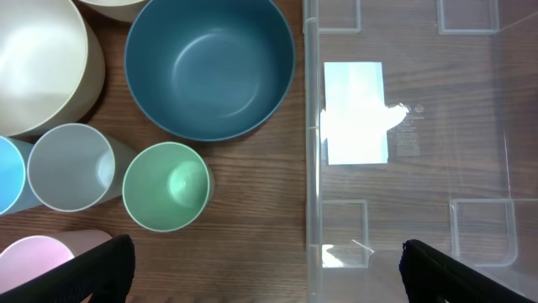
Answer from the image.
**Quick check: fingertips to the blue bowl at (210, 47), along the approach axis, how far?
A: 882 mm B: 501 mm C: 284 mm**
C: 284 mm

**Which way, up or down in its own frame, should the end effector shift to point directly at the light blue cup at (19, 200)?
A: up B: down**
B: down

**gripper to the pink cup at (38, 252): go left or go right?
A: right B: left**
B: left

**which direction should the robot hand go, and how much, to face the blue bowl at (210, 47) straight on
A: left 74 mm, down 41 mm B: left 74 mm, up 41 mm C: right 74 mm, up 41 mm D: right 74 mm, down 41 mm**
B: left 74 mm, up 41 mm

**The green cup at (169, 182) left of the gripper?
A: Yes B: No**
A: Yes

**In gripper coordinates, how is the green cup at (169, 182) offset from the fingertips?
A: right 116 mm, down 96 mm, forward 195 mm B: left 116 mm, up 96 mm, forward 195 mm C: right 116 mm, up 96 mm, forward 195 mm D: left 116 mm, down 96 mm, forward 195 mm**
D: left 116 mm, down 96 mm, forward 195 mm

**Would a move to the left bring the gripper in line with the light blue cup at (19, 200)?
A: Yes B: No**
A: Yes

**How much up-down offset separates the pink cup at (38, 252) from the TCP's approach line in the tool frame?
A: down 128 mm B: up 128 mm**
A: down 128 mm

